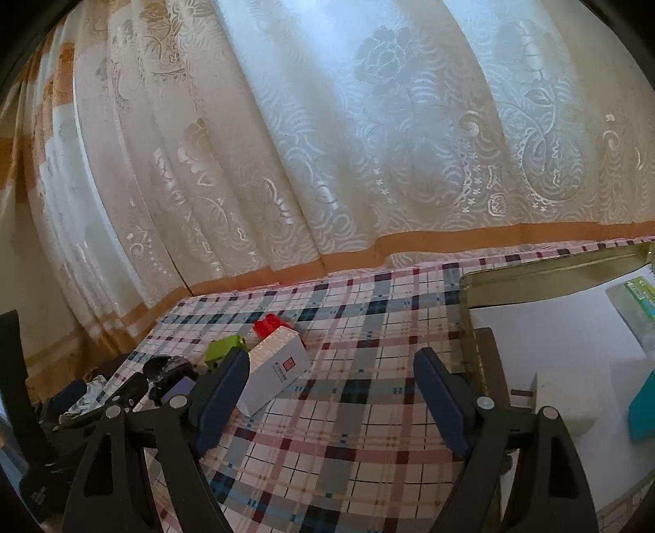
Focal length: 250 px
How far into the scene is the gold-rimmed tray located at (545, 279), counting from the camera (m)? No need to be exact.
0.17 metres
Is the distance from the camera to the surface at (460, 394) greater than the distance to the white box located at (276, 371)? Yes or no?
no
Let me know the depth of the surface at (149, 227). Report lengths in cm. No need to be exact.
40 centimetres
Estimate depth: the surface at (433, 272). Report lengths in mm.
283 millimetres
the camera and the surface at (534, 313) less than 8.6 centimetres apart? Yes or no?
no
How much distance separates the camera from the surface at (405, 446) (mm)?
132 millimetres
